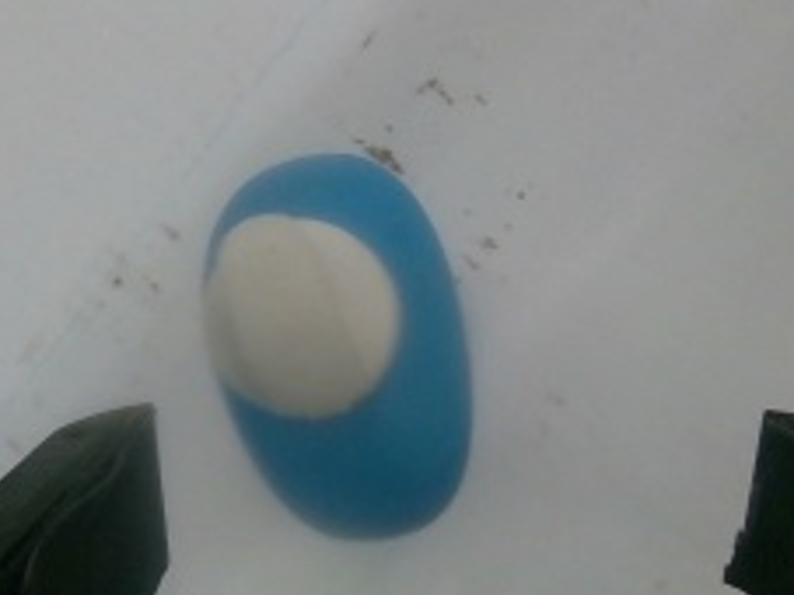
Would the round white cap go between two walls 0.01m apart? Answer yes or no.
no
Please report the distance between the lens and the round white cap. (in m) Round it.
0.12
